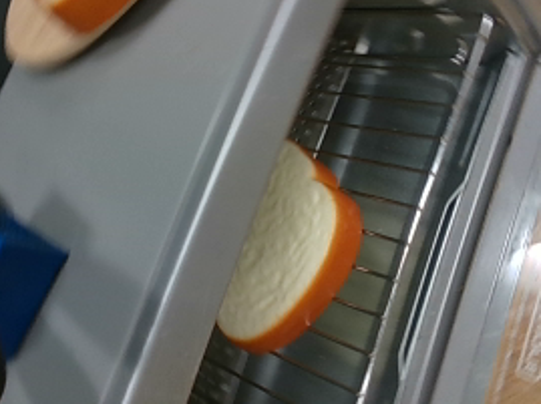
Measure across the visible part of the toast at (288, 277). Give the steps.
Physical size ~ 9.8 cm
Endpoints: (259, 353), (331, 172)
Size in pixels = sqrt((331 - 259)**2 + (353 - 172)**2) = 195 px
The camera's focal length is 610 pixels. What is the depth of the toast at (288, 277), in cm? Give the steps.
Distance from the camera = focal length * physical size / size in pixels = 610 * 9.8 / 195 = 30.7 cm
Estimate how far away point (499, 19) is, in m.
0.32
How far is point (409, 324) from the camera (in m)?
0.33
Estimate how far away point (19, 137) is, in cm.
32.4
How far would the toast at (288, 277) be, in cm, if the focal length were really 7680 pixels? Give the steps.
Distance from the camera = focal length * physical size / size in pixels = 7680 * 9.8 / 195 = 386.0 cm
